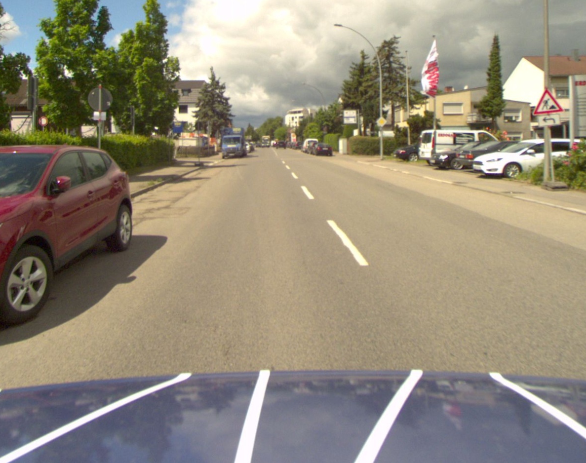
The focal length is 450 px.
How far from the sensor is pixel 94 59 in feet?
49.5

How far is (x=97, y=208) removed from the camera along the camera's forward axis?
5582 millimetres

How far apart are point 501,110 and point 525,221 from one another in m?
39.4

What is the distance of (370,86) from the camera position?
51844 mm

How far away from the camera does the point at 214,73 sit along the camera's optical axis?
6347 centimetres

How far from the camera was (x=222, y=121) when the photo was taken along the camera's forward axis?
2496 inches

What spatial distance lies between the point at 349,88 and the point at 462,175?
1404 inches

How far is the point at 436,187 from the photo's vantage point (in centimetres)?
1593

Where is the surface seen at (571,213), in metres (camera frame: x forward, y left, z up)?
(10.28, -5.99, 0.46)

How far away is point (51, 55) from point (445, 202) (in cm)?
1368

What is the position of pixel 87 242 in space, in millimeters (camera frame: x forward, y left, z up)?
(5287, 2456, -118)

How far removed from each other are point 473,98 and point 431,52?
24.1 meters

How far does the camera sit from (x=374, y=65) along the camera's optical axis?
4563 centimetres

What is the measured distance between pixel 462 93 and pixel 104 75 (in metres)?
43.0

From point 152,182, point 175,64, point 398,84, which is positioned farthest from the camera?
point 398,84

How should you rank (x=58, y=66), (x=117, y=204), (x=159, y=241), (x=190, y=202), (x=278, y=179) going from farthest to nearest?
(x=278, y=179) → (x=58, y=66) → (x=190, y=202) → (x=159, y=241) → (x=117, y=204)

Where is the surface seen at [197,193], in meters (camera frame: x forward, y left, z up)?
(14.83, 3.25, 1.28)

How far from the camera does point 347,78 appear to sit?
2092 inches

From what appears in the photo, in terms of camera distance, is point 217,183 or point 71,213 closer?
point 71,213

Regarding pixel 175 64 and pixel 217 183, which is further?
pixel 175 64

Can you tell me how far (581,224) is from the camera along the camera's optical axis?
30.0 ft

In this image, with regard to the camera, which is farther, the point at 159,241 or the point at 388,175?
the point at 388,175

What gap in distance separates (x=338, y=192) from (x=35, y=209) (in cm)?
1036
